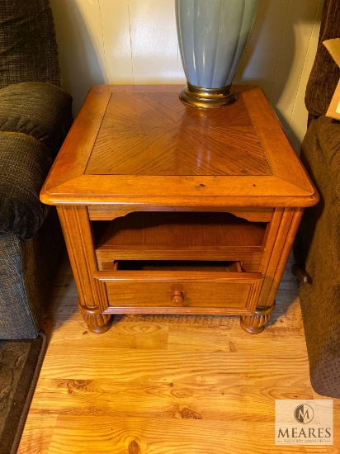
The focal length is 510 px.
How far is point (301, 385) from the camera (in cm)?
134.3
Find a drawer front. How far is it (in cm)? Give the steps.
Position in the image: (182, 292)
Edges: (106, 290), (258, 292)
Apparent size = sqrt((258 - 106)**2 + (292 - 290)**2) = 152 px
Physical size ~ 40.0 cm
Distance = focal length * physical size / apparent size = 510 * 40.0 / 152 = 134.2 cm
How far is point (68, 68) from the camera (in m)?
1.60
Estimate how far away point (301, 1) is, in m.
1.47
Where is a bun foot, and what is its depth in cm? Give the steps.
Position in the image: (257, 319)
Edges: (244, 330), (274, 305)
Apparent size = sqrt((274 - 244)**2 + (330 - 305)**2) = 39 px
Physical size ~ 10.8 cm
Distance = focal length * physical size / apparent size = 510 * 10.8 / 39 = 141.2 cm
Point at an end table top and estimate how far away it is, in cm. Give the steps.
Position in the image: (177, 152)
Edges: (63, 149), (298, 159)
Apparent size = sqrt((298 - 63)**2 + (159 - 149)**2) = 235 px
Physical size ~ 56.4 cm
Distance = focal length * physical size / apparent size = 510 * 56.4 / 235 = 122.4 cm
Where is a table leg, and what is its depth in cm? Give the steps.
Position in the image: (84, 267)
Edges: (71, 205), (99, 333)
Apparent size = sqrt((99 - 71)**2 + (333 - 205)**2) = 131 px
Physical size ~ 32.8 cm
Distance = focal length * physical size / apparent size = 510 * 32.8 / 131 = 127.7 cm
